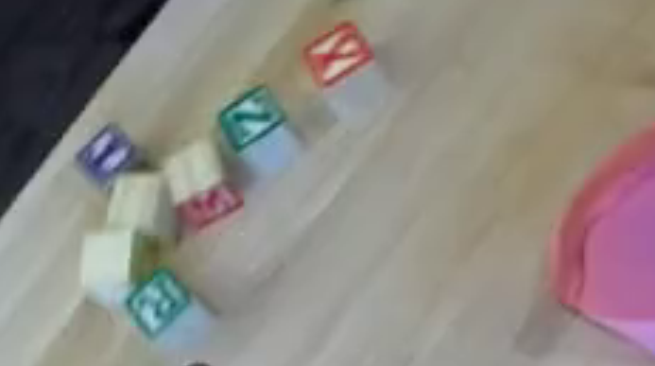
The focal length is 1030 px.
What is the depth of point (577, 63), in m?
0.500
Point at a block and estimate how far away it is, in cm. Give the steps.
Position in the image: (117, 251)
Opposite edges: (117, 231), (117, 307)
Apparent size = 307 − 231 = 76 px
Actual size ≈ 4.1 cm
Distance from the camera = focal length × actual size ÷ apparent size = 1030 × 4.1 ÷ 76 = 55.6 cm
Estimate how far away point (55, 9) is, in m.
1.971
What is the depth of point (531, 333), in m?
0.465
